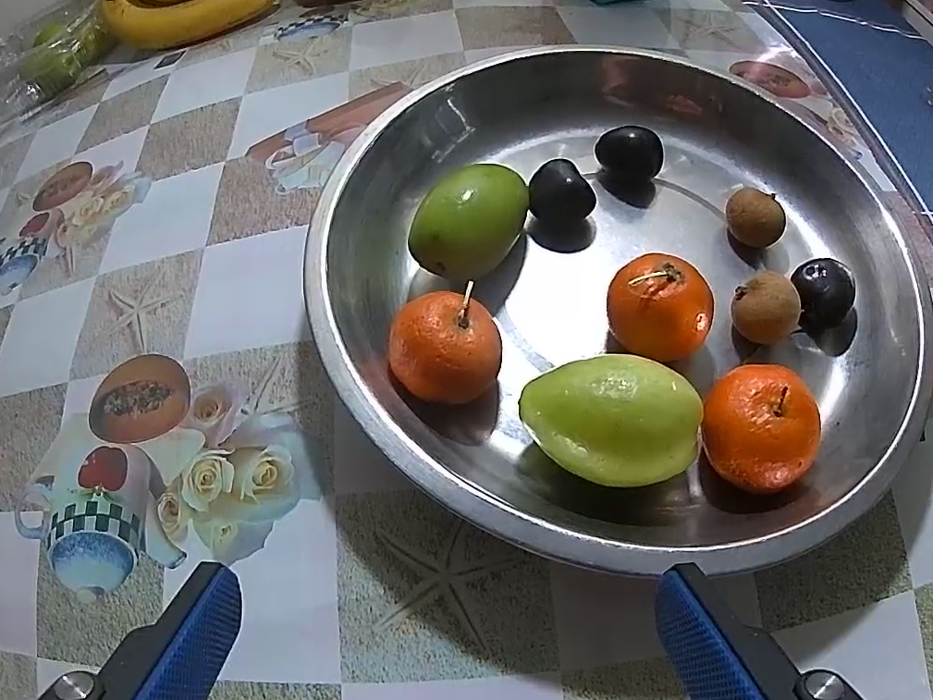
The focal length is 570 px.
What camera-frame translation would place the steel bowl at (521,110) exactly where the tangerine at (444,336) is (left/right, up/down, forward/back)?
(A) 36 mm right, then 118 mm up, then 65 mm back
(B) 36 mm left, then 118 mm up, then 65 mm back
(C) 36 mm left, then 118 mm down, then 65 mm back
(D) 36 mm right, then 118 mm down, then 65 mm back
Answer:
(C) 36 mm left, then 118 mm down, then 65 mm back
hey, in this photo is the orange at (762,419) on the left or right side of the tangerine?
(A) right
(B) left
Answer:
(A) right
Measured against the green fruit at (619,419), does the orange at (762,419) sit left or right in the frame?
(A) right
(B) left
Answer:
(A) right
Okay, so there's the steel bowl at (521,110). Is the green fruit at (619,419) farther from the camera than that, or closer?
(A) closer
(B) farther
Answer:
(A) closer
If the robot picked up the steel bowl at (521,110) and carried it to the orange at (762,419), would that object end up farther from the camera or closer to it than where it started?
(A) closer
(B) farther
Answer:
(A) closer
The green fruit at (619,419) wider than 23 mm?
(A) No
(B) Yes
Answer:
(B) Yes
